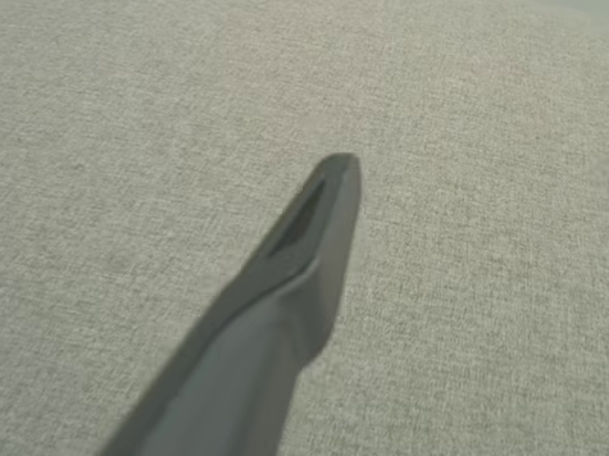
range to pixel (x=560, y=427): 0.19 metres
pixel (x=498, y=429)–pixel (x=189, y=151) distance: 0.17 metres
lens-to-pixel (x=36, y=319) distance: 0.23 metres
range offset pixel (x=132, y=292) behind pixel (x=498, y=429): 0.04 metres
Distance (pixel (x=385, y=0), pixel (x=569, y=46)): 0.12 metres
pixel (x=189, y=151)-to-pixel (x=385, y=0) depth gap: 0.12 metres
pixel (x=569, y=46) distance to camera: 0.36 metres
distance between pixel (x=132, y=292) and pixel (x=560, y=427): 0.15 metres
